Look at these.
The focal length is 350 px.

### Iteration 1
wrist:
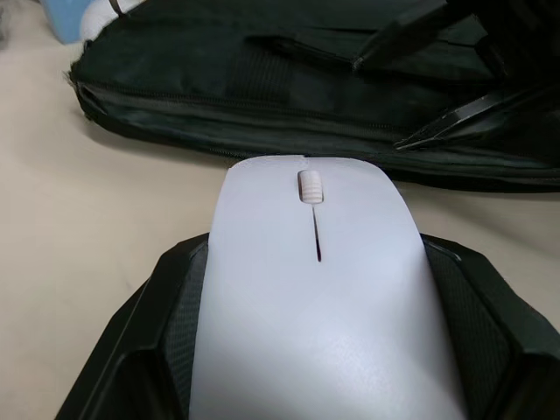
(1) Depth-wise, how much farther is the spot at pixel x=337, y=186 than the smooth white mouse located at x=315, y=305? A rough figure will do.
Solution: Roughly 26 mm
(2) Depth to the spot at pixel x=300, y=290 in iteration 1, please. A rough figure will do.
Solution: Roughly 73 mm
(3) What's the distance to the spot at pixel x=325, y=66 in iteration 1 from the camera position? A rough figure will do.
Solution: Roughly 208 mm

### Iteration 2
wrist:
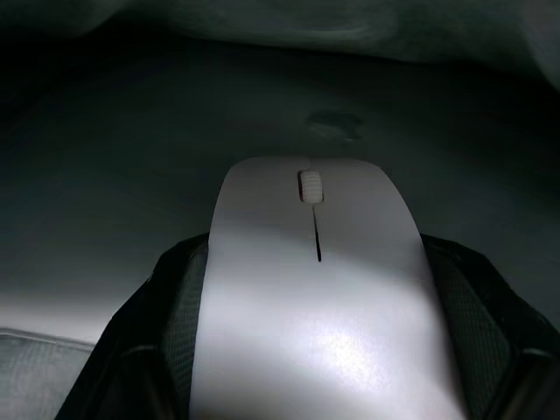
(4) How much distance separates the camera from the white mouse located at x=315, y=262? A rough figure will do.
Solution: Roughly 78 mm
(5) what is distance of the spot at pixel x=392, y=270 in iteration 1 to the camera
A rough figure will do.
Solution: Roughly 78 mm
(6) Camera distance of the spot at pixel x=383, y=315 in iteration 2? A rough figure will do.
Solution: Roughly 73 mm

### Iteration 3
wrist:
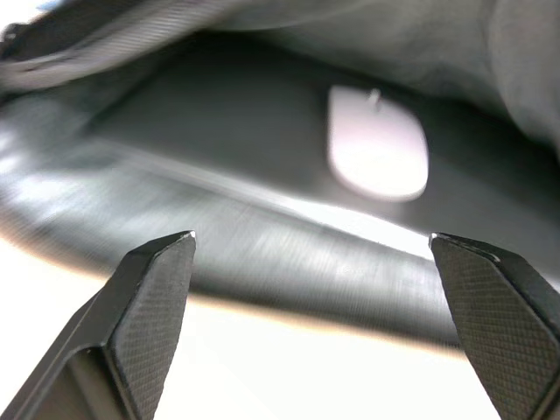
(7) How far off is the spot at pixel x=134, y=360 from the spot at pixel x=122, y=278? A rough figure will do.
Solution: Roughly 16 mm
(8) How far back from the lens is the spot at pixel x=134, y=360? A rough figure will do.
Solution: Roughly 63 mm

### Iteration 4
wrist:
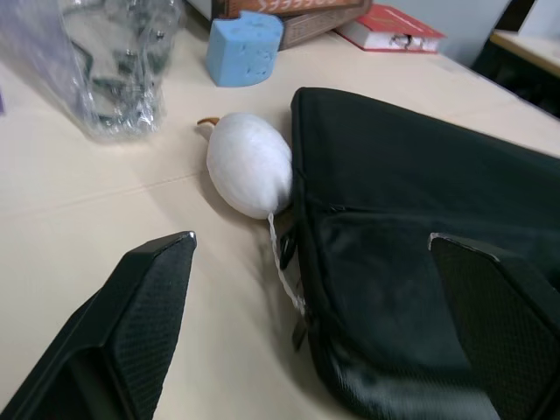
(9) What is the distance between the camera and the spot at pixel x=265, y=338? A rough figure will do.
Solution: Roughly 174 mm
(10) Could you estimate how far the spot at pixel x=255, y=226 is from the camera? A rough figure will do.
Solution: Roughly 231 mm
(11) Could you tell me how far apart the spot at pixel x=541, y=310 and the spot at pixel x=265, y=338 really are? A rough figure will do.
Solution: Roughly 134 mm
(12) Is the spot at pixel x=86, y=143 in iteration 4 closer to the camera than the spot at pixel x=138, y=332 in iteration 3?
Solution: No

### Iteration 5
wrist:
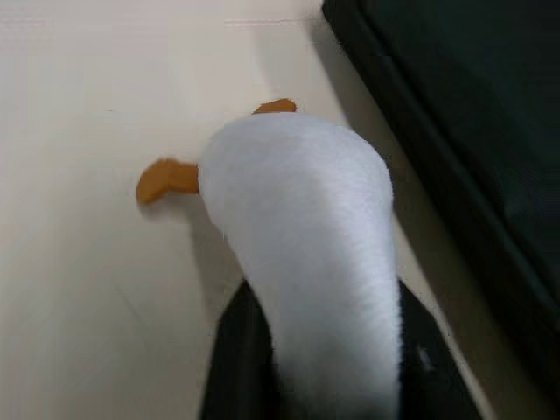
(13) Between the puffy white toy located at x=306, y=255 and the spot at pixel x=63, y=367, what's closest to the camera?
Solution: The puffy white toy located at x=306, y=255
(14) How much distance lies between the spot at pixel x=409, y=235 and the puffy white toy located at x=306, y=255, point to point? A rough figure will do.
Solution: Roughly 79 mm
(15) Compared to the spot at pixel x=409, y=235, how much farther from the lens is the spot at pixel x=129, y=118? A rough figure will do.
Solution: Roughly 24 mm

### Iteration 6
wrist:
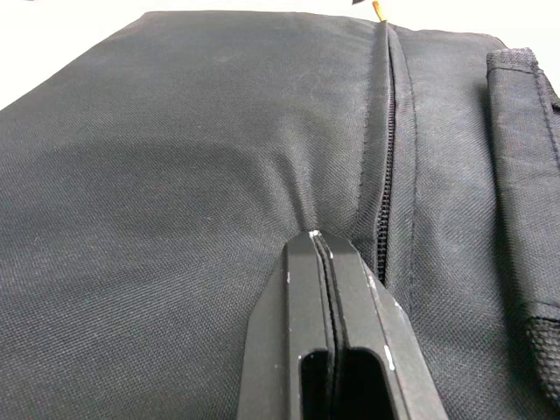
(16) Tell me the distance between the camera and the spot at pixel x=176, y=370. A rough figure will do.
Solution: Roughly 78 mm
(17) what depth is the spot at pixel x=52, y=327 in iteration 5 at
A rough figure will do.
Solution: Roughly 99 mm
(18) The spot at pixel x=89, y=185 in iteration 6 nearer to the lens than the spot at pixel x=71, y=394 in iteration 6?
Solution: No
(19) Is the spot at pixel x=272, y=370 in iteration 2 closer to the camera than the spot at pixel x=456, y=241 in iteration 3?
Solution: Yes
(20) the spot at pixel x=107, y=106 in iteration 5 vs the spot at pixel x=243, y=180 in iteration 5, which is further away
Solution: The spot at pixel x=107, y=106 in iteration 5
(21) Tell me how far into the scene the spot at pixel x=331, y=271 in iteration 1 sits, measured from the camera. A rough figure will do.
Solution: Roughly 77 mm
